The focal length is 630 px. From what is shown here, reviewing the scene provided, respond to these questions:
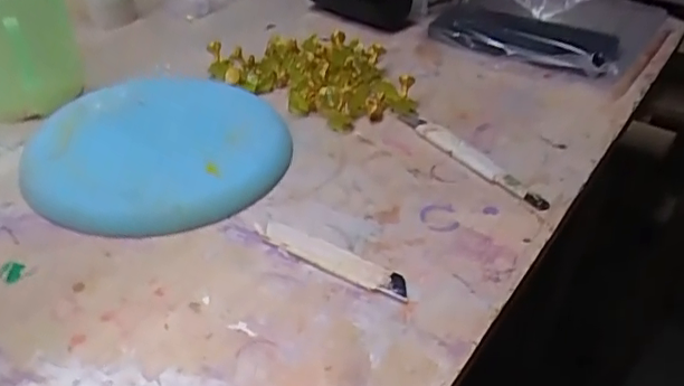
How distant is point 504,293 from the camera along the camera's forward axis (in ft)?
1.16

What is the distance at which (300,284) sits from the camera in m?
0.36

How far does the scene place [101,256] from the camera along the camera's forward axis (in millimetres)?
368

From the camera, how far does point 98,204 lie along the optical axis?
1.278 ft

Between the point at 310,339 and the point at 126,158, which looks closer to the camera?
the point at 310,339

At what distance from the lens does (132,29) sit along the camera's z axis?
2.129 ft

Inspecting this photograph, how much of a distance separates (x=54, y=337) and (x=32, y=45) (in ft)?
0.78

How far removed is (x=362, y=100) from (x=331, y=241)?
6.86 inches

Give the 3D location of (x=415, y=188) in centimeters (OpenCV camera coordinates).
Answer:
(5.0, -0.3, 43.4)

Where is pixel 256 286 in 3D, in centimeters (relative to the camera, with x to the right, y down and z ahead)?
(-4.8, 5.3, 35.3)

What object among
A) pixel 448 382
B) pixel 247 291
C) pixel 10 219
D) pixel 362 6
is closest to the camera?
pixel 448 382

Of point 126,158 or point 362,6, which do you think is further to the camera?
point 362,6

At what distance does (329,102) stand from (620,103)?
0.25 meters

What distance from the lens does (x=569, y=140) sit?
0.49 meters

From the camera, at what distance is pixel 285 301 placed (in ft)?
1.13

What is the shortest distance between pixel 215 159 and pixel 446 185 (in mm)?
159

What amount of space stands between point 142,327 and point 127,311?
0.01 metres

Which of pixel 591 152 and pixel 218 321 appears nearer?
pixel 218 321

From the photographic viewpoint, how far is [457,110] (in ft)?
1.74

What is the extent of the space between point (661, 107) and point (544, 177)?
1.726 ft

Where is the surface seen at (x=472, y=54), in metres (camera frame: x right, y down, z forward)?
(0.123, -0.131, 0.610)

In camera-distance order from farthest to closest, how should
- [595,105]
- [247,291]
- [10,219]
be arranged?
[595,105] → [10,219] → [247,291]

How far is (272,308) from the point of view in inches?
13.38
